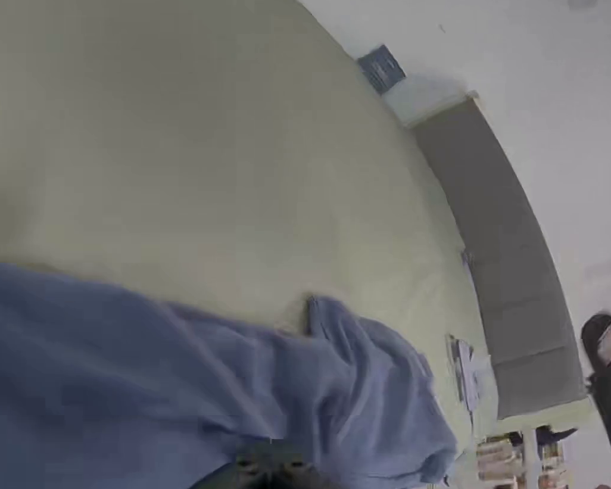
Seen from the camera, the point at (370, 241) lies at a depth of 0.428 m.
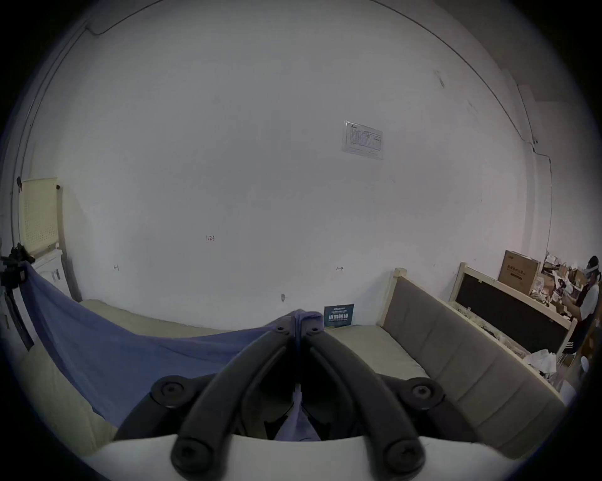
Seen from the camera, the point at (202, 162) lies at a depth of 0.636 m.
